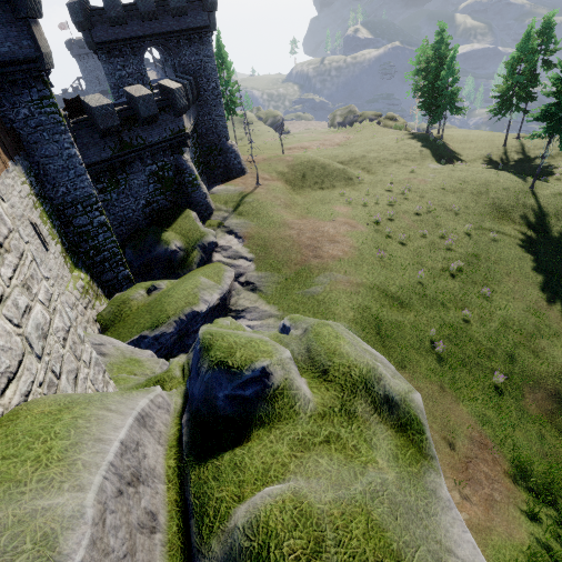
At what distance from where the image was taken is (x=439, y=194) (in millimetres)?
34708

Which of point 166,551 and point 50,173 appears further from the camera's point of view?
point 50,173

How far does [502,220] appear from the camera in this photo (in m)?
32.5

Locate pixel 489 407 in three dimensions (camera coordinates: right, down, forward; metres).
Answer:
(10.39, 6.34, 17.86)

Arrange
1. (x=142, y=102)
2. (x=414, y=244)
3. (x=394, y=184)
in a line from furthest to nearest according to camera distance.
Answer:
(x=394, y=184) → (x=414, y=244) → (x=142, y=102)

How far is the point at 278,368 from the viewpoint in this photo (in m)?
4.24

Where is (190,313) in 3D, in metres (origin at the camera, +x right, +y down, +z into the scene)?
(-4.70, 1.72, 18.17)

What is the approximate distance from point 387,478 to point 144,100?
88.3 feet

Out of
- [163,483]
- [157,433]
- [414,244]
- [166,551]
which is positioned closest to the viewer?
[166,551]

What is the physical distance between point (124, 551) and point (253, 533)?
1.10 m

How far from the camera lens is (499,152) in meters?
48.1

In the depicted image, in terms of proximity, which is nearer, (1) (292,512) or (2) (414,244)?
(1) (292,512)

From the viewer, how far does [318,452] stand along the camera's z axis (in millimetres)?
3725

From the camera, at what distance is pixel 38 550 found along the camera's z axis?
2085 mm

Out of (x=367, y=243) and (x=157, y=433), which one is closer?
(x=157, y=433)

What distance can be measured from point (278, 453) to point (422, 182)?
38253 millimetres

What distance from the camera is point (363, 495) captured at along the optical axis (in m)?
3.12

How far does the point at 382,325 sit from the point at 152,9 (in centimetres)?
3103

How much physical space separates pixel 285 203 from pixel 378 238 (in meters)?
9.43

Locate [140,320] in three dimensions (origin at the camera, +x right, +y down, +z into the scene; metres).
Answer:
(-7.16, 2.03, 17.74)

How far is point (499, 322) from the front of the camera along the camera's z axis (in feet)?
73.7

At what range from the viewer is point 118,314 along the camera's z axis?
730 inches

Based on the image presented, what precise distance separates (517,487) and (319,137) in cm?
6388
